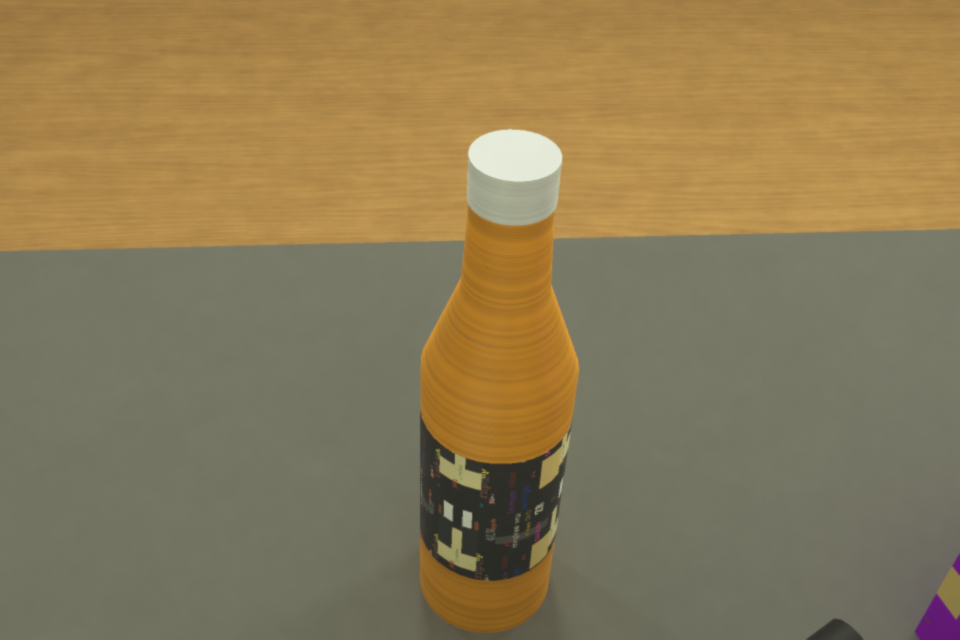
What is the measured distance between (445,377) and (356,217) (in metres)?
1.355

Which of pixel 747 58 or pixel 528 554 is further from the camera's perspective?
pixel 747 58

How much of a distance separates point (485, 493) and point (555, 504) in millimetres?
41

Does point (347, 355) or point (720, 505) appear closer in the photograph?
point (720, 505)

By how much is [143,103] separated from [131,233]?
39.7 cm

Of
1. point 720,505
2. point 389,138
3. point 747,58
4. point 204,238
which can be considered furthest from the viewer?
point 747,58

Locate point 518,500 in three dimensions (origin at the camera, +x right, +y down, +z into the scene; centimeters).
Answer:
(1.5, 7.0, 40.9)

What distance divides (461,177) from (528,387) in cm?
145.8

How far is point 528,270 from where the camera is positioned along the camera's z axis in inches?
13.85

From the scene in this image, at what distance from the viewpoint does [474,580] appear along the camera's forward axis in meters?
0.444

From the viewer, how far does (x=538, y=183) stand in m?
0.329

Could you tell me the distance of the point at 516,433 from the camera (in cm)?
38.3

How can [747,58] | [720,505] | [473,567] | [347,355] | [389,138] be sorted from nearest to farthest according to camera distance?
[473,567] < [720,505] < [347,355] < [389,138] < [747,58]

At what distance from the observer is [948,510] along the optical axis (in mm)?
532

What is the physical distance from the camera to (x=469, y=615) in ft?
1.515

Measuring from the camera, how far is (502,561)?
43.4 cm

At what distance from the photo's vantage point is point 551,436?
394 mm

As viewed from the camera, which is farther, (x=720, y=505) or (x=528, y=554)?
(x=720, y=505)

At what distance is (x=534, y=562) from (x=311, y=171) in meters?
1.436

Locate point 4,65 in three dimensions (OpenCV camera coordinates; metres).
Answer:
(-0.912, -0.488, 2.026)

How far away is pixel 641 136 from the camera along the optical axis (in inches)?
75.92

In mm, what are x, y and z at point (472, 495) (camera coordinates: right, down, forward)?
(-3, 68, 407)

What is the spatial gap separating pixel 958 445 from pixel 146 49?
1.884 metres
